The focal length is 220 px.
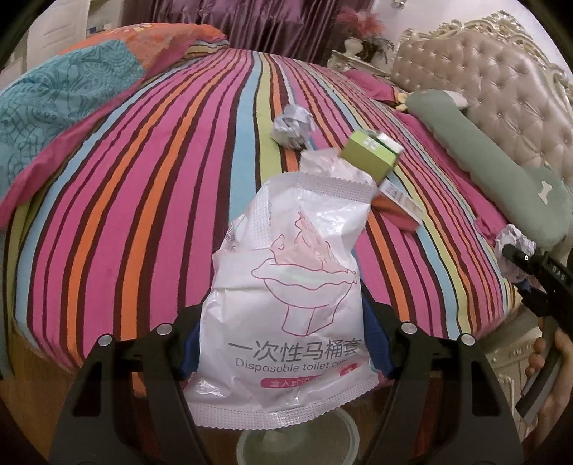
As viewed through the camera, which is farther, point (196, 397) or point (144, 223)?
point (144, 223)

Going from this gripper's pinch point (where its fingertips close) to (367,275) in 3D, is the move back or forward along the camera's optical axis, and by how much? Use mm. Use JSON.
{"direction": "forward", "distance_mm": 94}

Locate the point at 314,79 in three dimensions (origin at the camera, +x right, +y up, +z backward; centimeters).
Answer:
(12.0, 64.0, -75.8)

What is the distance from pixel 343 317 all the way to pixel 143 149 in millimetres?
322

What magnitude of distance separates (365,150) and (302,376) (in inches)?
12.76

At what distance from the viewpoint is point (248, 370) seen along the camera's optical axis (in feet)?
0.223

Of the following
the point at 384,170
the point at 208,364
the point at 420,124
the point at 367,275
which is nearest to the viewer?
the point at 208,364

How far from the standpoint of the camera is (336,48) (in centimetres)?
178.5

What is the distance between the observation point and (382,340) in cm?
7.1

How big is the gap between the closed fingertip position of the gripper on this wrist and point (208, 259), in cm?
9.2

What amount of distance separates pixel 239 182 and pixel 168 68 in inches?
23.98

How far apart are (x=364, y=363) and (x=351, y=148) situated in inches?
12.49

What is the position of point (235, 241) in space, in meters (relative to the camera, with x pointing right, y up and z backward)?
(-0.023, -0.004, -0.097)

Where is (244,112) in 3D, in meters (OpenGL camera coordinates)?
(-0.081, 0.235, -0.378)

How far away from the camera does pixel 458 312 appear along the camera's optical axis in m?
0.233

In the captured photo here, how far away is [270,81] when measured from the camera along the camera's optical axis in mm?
560

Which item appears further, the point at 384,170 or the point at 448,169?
the point at 448,169

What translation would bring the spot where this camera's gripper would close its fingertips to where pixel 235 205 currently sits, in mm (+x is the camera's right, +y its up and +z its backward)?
(-55, 64, -103)

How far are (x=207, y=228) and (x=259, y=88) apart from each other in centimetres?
46.5

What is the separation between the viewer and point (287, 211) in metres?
0.092

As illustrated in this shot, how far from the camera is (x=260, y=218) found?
9.3 centimetres

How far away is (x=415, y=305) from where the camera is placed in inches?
8.56

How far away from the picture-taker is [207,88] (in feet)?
1.395

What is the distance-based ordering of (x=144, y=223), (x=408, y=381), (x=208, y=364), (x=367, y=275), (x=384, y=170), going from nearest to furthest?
(x=408, y=381), (x=208, y=364), (x=144, y=223), (x=367, y=275), (x=384, y=170)

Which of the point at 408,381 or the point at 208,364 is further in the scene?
the point at 208,364

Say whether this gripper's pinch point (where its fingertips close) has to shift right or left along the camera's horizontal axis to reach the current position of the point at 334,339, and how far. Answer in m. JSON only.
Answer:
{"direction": "right", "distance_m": 0.019}

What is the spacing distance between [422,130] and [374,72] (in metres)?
1.129
